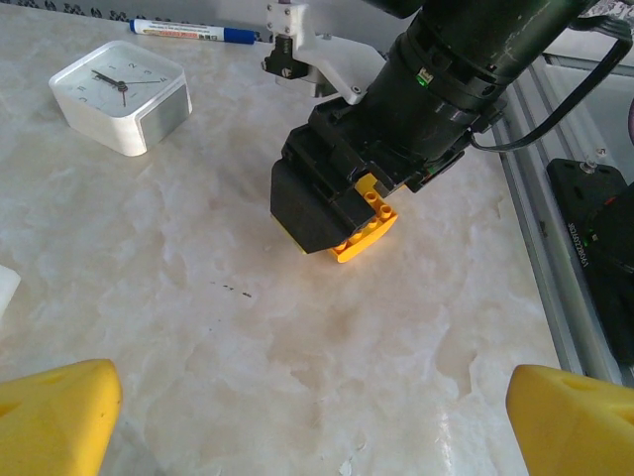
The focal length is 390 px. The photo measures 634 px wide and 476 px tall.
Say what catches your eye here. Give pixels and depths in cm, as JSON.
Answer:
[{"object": "yellow brick", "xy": [372, 233], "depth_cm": 28.6}]

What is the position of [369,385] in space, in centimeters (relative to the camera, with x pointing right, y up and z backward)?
(3.6, -8.9, -24.0)

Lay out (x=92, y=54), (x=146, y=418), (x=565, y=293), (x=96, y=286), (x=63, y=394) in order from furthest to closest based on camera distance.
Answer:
(x=92, y=54) → (x=565, y=293) → (x=96, y=286) → (x=146, y=418) → (x=63, y=394)

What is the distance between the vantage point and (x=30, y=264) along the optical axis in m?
0.261

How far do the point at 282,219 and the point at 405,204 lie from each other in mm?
131

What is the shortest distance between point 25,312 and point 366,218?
0.219m

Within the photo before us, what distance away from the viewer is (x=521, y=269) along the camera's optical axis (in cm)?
30.2

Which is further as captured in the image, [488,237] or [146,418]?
[488,237]

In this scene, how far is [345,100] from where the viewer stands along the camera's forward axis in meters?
0.212

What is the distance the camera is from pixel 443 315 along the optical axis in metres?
0.272

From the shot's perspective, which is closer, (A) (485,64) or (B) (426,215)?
(A) (485,64)

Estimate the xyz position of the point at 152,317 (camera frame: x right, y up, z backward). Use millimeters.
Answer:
(-102, -49, -249)

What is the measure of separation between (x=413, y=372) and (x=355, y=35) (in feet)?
1.416

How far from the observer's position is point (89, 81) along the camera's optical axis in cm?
32.5

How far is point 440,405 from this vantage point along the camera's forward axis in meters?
0.237

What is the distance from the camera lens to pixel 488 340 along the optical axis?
0.265m

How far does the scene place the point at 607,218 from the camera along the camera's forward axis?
0.982 feet

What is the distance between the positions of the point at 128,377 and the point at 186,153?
19.0 cm
